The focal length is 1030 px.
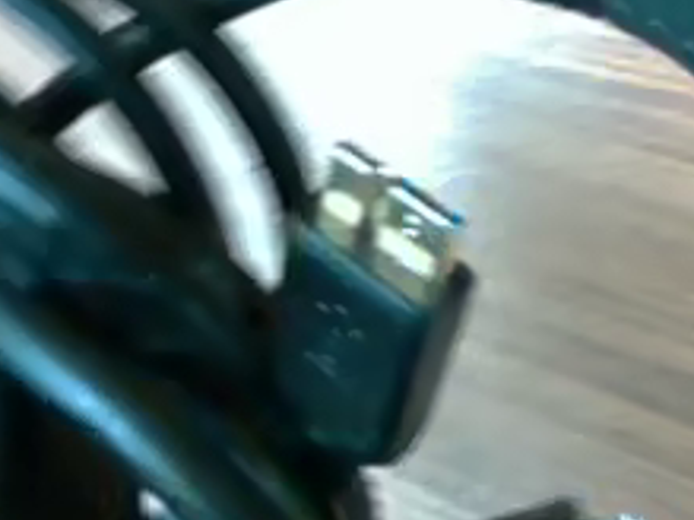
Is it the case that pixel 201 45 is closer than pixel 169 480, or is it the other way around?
pixel 169 480

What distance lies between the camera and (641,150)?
0.257m

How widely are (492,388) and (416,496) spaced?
0.042 meters

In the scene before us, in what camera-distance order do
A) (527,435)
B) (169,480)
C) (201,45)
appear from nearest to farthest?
(169,480) → (201,45) → (527,435)

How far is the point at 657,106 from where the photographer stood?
0.254 metres

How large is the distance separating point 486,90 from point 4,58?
0.170 m

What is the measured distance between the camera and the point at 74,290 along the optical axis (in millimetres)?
100

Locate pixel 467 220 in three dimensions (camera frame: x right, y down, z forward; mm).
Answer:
(33, -11, 282)

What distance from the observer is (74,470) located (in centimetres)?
13.2

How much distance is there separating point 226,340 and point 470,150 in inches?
7.51

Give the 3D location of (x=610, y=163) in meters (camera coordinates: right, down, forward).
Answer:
(0.068, -0.025, 0.261)

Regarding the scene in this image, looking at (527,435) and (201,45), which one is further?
(527,435)

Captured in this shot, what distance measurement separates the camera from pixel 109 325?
0.325 ft

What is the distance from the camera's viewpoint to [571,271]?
0.883 ft

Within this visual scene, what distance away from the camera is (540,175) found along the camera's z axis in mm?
271

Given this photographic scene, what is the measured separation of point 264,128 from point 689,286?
16.3 centimetres

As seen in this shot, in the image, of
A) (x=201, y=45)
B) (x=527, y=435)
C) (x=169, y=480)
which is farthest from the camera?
(x=527, y=435)

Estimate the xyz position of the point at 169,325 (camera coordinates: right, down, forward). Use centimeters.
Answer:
(-1.7, 0.6, 9.8)

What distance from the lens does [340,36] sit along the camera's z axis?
295 millimetres

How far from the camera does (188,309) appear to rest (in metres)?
0.098

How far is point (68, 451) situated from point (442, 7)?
0.185 m

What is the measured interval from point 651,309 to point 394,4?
0.109 meters
